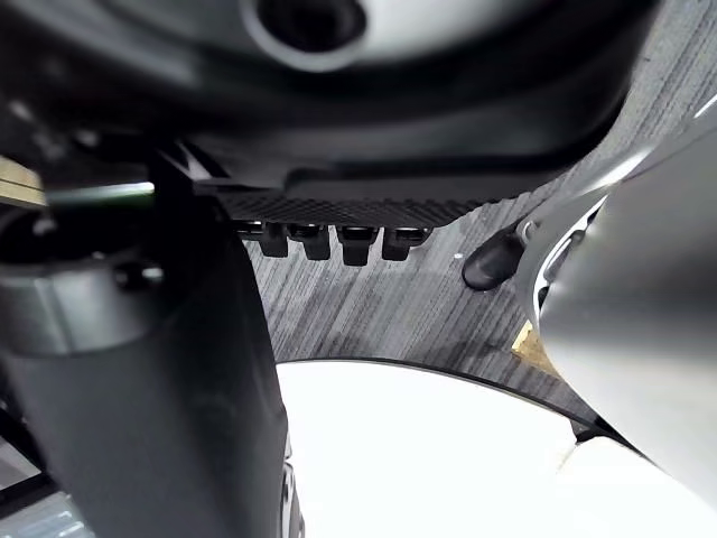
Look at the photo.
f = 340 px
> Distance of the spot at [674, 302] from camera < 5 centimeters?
no
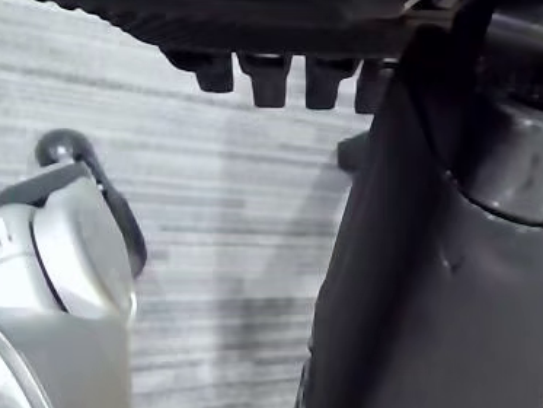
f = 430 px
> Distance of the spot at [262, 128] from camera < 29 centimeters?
no
